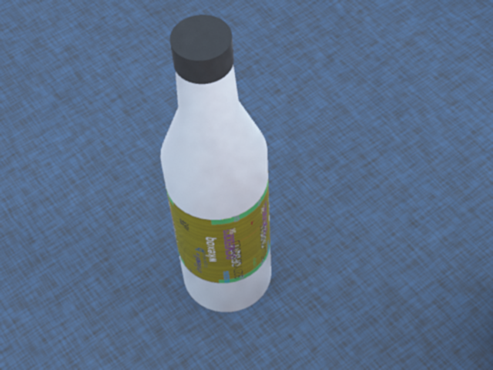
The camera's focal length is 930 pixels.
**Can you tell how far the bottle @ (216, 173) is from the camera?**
495 mm

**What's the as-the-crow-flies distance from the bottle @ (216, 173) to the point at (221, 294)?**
128 mm

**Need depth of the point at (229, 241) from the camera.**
544 mm

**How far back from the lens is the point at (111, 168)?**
689 mm

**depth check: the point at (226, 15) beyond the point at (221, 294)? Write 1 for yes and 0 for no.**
1

